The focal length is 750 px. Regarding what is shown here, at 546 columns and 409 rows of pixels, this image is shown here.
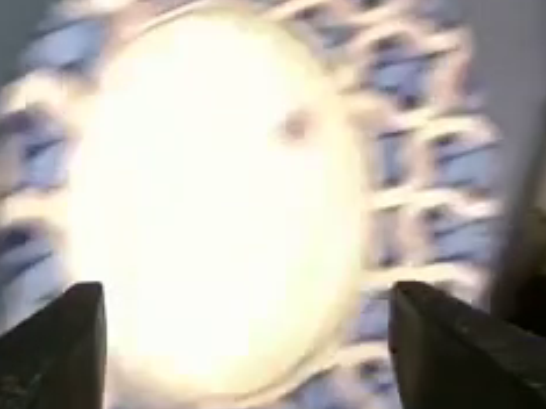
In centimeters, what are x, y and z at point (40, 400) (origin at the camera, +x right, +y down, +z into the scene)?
(-2.2, 1.8, 6.9)

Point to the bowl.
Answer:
[233, 201]

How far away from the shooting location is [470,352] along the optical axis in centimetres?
8.5

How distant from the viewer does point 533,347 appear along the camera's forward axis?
87 millimetres

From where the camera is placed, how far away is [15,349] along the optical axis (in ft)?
0.259

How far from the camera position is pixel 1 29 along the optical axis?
215 mm

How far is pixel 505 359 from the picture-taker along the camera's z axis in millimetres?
83

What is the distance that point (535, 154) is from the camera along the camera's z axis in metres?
0.401

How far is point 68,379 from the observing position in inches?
3.10

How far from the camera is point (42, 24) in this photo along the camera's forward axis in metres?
0.223
